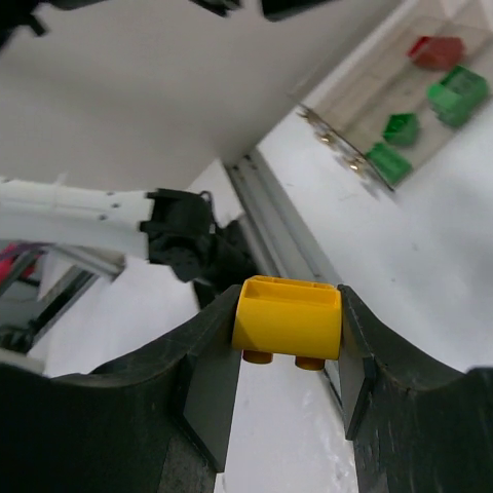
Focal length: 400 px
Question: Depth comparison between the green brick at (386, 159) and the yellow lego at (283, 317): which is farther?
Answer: Looks like the green brick.

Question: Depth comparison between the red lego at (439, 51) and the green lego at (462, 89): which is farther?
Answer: Looks like the red lego.

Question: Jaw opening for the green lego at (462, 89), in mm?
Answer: Looks like 56 millimetres.

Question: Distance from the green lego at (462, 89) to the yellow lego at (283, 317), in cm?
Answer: About 38.5 centimetres, straight-line.

